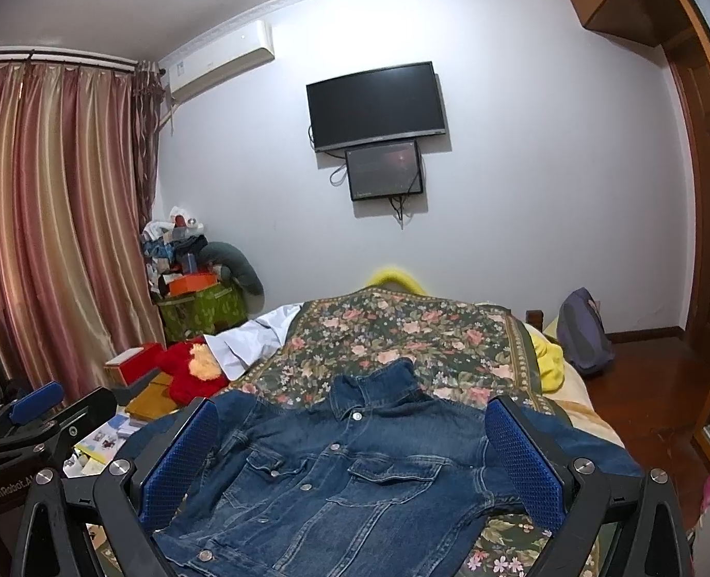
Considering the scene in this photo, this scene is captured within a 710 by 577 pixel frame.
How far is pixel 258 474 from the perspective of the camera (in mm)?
477

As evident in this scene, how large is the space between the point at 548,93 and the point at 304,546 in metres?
2.095

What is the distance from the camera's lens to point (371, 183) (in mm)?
1667

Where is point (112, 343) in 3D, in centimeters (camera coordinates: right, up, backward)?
(-151.4, -32.5, -152.8)

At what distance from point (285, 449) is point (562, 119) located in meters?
1.987

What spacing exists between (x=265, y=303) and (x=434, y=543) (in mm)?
2033

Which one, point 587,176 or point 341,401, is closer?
point 341,401

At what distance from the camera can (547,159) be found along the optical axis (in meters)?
1.423

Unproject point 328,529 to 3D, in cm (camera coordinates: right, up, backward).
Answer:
(-2.7, -25.2, -26.2)

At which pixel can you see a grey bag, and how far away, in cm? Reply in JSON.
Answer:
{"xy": [582, 332], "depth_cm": 135.5}

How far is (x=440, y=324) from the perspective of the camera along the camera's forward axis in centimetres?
93.5

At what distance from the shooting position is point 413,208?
1717 mm

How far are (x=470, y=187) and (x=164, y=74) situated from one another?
253.4cm

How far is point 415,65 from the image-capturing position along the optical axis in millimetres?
1419

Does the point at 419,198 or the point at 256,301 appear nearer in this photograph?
the point at 419,198

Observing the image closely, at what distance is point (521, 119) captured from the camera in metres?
1.401

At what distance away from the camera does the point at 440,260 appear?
1.757m

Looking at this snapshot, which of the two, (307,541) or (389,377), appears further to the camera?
(389,377)
